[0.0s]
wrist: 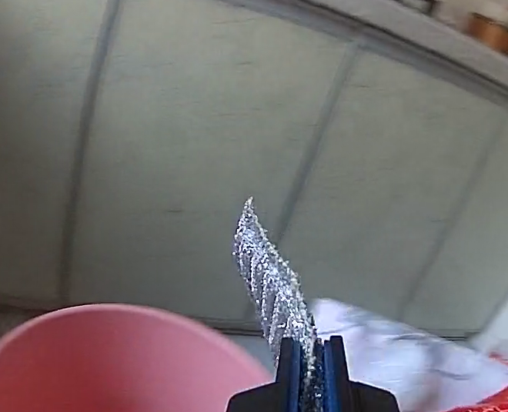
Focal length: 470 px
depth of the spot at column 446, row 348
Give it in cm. The camera sees the spot at column 446, row 348 at a depth of 43 cm.
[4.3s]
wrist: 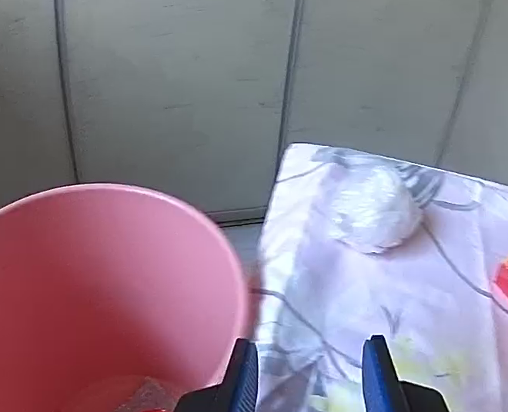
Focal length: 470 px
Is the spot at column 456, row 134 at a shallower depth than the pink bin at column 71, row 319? no
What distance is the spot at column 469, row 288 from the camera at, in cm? The estimated depth of the spot at column 469, row 288 from the camera is 31 cm.
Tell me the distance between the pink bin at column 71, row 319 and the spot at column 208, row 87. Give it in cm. The pink bin at column 71, row 319 and the spot at column 208, row 87 are 52 cm apart.
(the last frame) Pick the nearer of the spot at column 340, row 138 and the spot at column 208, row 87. Checking the spot at column 340, row 138 against the spot at column 208, row 87, the one with less depth is the spot at column 208, row 87.
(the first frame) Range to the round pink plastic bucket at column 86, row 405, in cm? The distance between the lens and the round pink plastic bucket at column 86, row 405 is 38 cm.
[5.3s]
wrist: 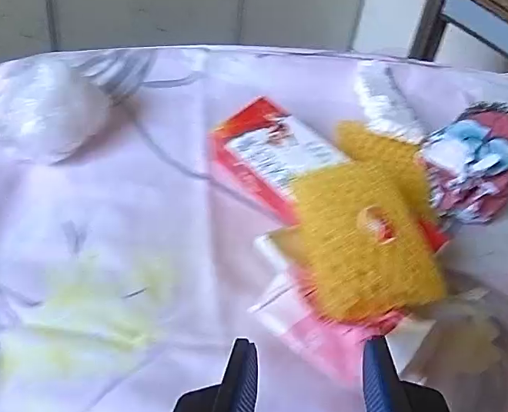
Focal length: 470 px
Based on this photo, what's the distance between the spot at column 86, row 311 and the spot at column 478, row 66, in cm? A straight line from the spot at column 86, row 311 to the spot at column 478, row 66 would be 96 cm long.
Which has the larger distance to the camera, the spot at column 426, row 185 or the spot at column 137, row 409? Between the spot at column 137, row 409 and the spot at column 426, row 185, the one that lies farther from the camera is the spot at column 426, row 185.
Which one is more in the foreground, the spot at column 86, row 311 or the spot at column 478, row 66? When the spot at column 86, row 311 and the spot at column 478, row 66 are compared by distance to the camera, the closer is the spot at column 86, row 311.
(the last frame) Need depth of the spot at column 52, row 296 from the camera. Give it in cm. The spot at column 52, row 296 lies at roughly 21 cm from the camera.
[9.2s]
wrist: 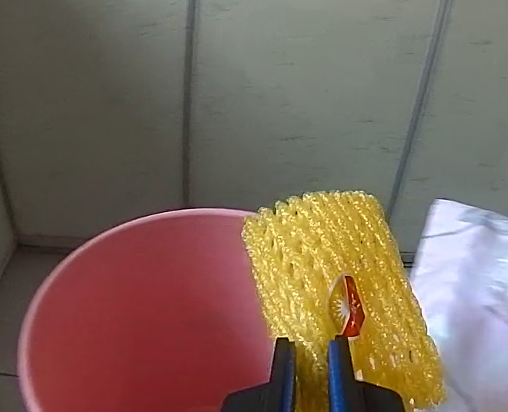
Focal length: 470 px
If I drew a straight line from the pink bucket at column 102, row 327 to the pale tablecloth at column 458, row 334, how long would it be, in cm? Measured in 3D, the distance from the pink bucket at column 102, row 327 to the pale tablecloth at column 458, row 334 is 24 cm.
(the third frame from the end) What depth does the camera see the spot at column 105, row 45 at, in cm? The spot at column 105, row 45 appears at a camera distance of 71 cm.
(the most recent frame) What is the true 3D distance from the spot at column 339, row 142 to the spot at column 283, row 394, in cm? Going straight from the spot at column 339, row 142 to the spot at column 283, row 394 covers 75 cm.
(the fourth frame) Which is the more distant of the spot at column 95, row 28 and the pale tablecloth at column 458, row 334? Comparing how far the spot at column 95, row 28 and the pale tablecloth at column 458, row 334 are from the camera, the farther is the spot at column 95, row 28.
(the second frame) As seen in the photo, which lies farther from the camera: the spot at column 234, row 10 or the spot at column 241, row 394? Between the spot at column 234, row 10 and the spot at column 241, row 394, the greater distance from the camera belongs to the spot at column 234, row 10.
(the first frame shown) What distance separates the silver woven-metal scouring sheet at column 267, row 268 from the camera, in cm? The silver woven-metal scouring sheet at column 267, row 268 has a depth from the camera of 15 cm.
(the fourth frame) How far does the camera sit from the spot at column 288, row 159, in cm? The spot at column 288, row 159 sits 84 cm from the camera.
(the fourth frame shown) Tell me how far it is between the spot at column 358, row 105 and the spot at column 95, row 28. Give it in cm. The segment joining the spot at column 358, row 105 and the spot at column 95, row 28 has a length of 45 cm.
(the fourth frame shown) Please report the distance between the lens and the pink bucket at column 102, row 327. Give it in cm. The distance from the camera to the pink bucket at column 102, row 327 is 32 cm.
